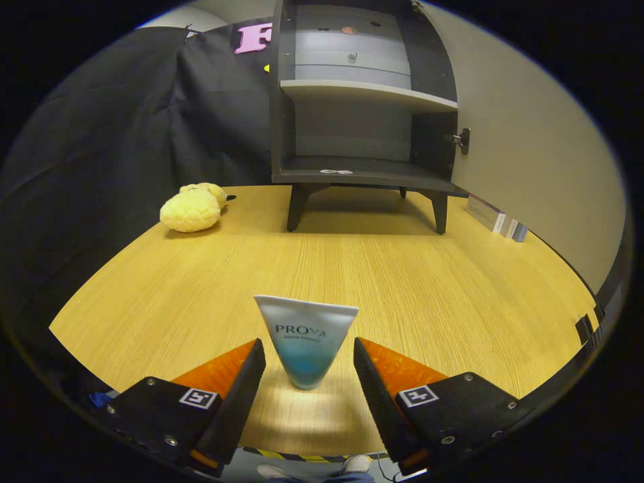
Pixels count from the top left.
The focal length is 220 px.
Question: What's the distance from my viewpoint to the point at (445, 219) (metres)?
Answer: 0.421 metres

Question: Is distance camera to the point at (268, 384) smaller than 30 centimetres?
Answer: yes

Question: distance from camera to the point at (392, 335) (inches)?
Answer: 8.4 inches

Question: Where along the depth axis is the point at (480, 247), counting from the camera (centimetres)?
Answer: 39.4 centimetres

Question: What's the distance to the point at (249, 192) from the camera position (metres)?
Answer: 0.628 metres

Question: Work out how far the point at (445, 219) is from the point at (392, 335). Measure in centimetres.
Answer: 32.9 centimetres

